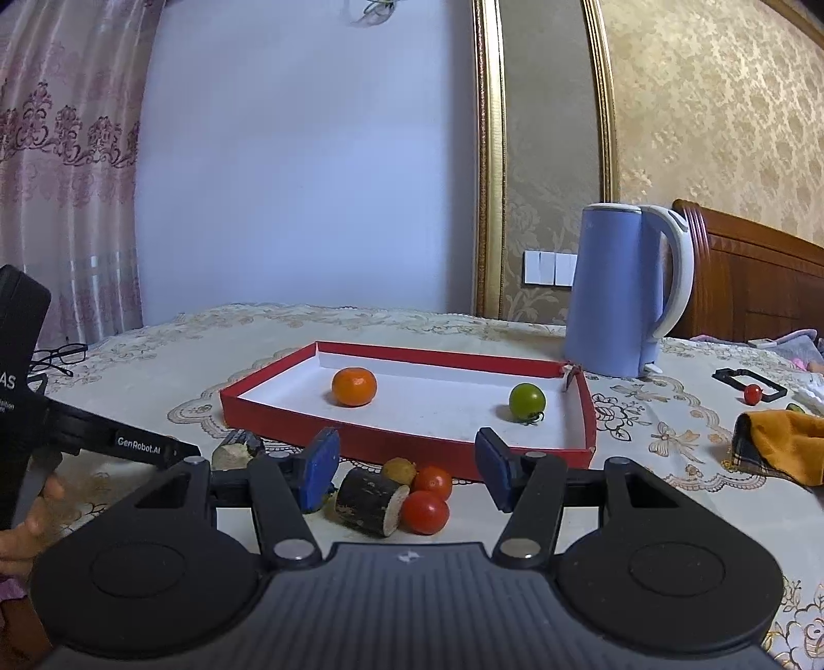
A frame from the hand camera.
### Counting the blue kettle seen at (616, 291) and the orange mandarin seen at (354, 387), how many lie further right in the image than the orange mandarin seen at (354, 387): none or one?
(A) none
(B) one
B

### If the robot must leave behind whichever item appears nearer the bottom of the photo, which of the blue kettle seen at (616, 291) or the small green tomato seen at (527, 402) does it take?
(A) the small green tomato
(B) the blue kettle
B

### If you stood behind the lens, would the blue kettle seen at (616, 291) be on your right compared to the orange mandarin seen at (354, 387)?
(A) no
(B) yes
B

